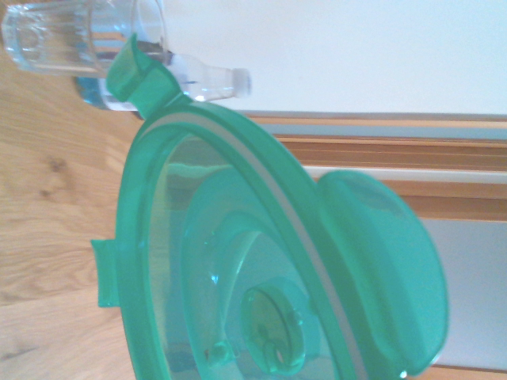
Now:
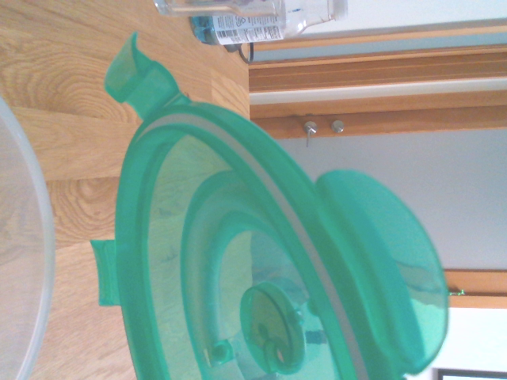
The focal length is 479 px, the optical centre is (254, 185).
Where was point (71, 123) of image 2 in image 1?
out of view
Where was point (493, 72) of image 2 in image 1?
[443, 163]
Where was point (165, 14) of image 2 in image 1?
[31, 70]
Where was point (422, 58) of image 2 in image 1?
[375, 143]
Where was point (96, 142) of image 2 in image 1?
out of view
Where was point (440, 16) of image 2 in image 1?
[380, 104]
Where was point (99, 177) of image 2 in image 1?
out of view
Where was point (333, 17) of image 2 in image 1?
[233, 94]
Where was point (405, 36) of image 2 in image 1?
[347, 120]
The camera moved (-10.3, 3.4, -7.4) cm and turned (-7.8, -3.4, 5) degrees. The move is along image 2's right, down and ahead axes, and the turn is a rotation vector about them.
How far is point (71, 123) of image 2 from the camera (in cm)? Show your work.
Same point in image 1: out of view, so can't triangulate
Depth by eye ≈ 38.5 cm
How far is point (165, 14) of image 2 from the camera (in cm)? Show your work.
Same point in image 1: (31, 70)
Lens distortion: small
Without the rotation = (31, 70) rotated by (7.8, 3.4, -5) degrees = (45, 22)
Parallax in x = 45 - 165 = -120 px
Pixels from centre = 45 - 254 = -209 px
Depth = (focal length * move right - pixels from centre * move ahead) / parallax = (479 * (-10.3) - (-209) * (-7.4)) / (-120) = (-4933.7 - 1546.6) / (-120) = -6480.3 / (-120) = 54.0 cm
